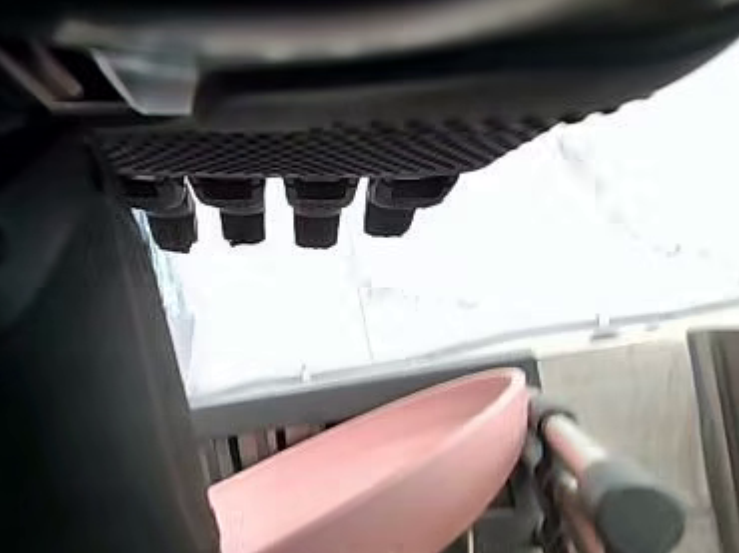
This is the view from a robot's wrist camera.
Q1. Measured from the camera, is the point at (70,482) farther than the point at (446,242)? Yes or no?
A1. no

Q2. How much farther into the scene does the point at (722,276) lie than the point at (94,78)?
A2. about 0.361 metres

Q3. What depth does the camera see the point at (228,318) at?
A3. about 0.462 metres

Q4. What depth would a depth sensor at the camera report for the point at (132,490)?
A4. about 0.054 metres

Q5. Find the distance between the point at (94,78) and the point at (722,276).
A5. about 0.435 metres

